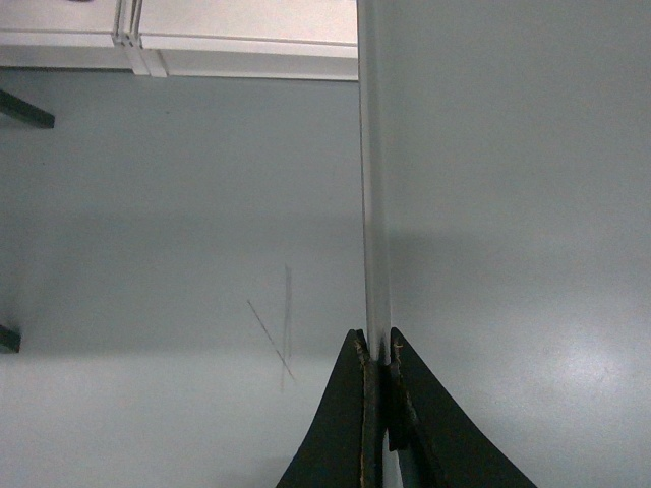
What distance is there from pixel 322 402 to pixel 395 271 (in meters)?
0.05

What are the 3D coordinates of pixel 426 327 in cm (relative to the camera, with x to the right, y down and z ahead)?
(2.4, 2.0, 10.9)

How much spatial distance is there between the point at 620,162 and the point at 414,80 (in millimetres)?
69

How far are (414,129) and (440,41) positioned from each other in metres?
0.03

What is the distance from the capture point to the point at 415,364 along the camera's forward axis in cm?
8.1

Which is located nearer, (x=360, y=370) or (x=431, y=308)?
(x=360, y=370)

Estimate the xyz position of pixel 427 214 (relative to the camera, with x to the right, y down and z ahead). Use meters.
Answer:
(0.025, -0.010, 0.112)

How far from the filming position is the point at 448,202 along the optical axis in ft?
0.38

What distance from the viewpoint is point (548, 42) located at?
0.436ft

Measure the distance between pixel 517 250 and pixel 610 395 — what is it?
0.04 meters

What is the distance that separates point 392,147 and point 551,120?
5.2cm

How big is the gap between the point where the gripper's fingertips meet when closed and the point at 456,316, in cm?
2.6

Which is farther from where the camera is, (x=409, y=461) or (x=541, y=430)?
(x=541, y=430)

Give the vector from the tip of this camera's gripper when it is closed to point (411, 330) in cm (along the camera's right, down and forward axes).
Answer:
(1.1, -0.2, 0.7)

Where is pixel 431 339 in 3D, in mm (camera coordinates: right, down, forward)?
(25, 23, 107)

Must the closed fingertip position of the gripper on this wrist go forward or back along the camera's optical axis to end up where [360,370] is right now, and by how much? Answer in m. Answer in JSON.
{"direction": "back", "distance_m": 0.020}

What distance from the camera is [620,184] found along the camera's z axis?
0.409ft

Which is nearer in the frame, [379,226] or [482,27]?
[379,226]

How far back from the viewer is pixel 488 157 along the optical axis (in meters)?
0.12

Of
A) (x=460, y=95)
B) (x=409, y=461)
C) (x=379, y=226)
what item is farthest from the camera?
(x=460, y=95)

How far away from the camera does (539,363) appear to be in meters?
0.11

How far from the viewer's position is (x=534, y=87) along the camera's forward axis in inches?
5.10

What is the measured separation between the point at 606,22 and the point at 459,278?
0.338 ft

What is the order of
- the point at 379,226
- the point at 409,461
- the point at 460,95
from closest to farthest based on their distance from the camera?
the point at 409,461 → the point at 379,226 → the point at 460,95

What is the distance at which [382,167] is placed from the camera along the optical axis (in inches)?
4.72

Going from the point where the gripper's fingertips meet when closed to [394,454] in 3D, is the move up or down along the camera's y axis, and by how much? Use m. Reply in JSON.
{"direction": "down", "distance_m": 0.023}

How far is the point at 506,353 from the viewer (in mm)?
108
